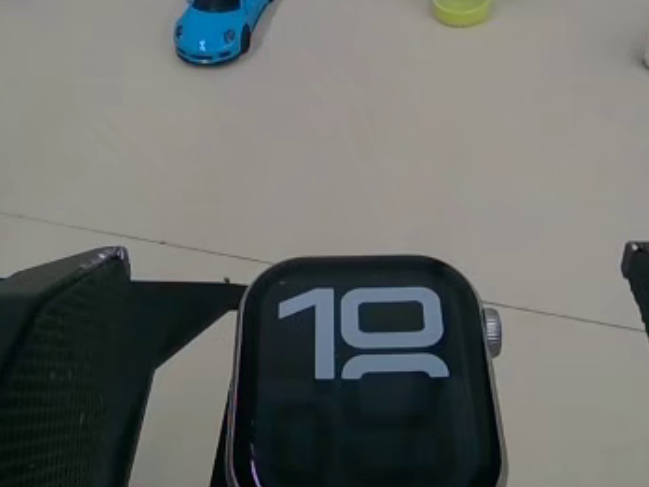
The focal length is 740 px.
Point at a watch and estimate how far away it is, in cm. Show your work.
Position in the image: (364, 389)
Edge pixels: (232, 401), (497, 401)
Span in the image = 497 - 232 = 265 px
Physical span ≈ 3.5 cm
Depth = focal length × physical span / span in the image = 740 × 3.5 / 265 = 9.8 cm
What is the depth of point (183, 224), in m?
0.358
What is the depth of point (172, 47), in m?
0.463
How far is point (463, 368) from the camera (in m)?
0.097
